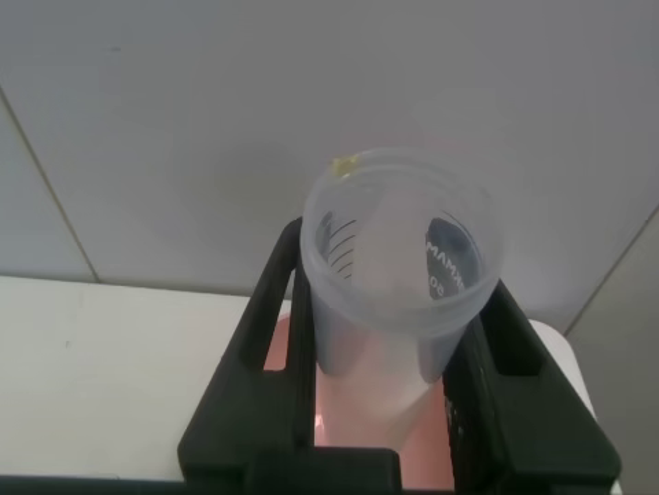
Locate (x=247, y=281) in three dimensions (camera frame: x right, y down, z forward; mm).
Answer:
(-65, 27, 356)

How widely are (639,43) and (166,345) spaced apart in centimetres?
33.9

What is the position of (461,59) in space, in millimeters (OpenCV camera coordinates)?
(67, -95, 224)

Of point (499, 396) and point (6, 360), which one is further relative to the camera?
point (6, 360)

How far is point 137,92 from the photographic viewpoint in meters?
0.248

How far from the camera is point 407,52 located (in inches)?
8.80

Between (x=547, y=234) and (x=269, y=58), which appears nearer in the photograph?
(x=269, y=58)

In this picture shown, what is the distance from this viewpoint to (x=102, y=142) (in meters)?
0.274

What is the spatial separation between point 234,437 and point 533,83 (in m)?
0.234

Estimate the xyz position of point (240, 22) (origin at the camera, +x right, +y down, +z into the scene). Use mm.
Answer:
(-43, -110, 218)

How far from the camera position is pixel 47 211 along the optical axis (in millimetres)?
318

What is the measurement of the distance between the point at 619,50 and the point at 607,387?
1.077 feet

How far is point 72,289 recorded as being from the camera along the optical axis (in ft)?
1.176

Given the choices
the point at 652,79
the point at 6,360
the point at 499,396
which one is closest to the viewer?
the point at 499,396

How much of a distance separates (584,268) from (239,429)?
0.329 metres

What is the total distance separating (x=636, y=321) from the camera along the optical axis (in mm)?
355

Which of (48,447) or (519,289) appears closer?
(48,447)

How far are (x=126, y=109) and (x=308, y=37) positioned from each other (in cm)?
11.3

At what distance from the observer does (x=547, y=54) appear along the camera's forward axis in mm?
220

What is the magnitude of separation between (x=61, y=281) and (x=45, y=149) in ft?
0.425

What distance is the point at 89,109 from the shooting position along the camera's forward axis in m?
0.258

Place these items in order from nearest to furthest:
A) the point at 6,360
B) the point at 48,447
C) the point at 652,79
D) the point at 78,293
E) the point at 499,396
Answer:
the point at 499,396 < the point at 652,79 < the point at 48,447 < the point at 6,360 < the point at 78,293

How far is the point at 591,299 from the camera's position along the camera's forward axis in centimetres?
34.9
